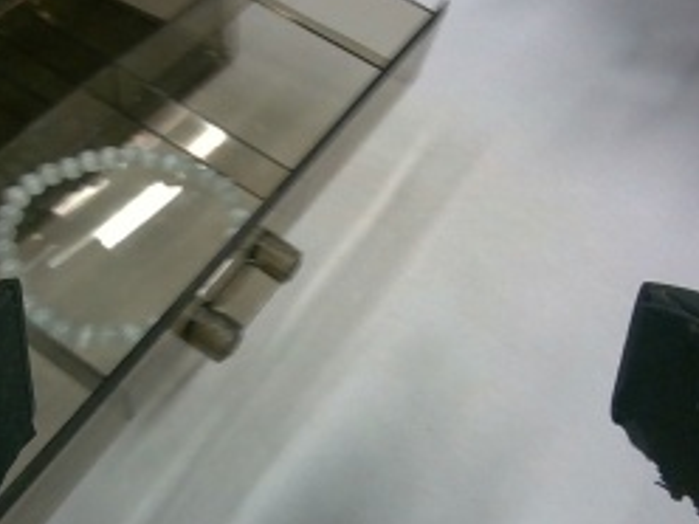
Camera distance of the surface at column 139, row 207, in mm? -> 205
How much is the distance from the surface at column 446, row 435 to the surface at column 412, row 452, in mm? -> 11
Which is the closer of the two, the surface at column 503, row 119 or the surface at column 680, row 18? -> surface at column 503, row 119
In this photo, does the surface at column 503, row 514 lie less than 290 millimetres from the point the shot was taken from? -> Yes.
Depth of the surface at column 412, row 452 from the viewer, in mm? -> 172
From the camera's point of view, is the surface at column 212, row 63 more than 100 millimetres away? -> Yes.
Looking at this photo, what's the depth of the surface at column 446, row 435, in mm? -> 177
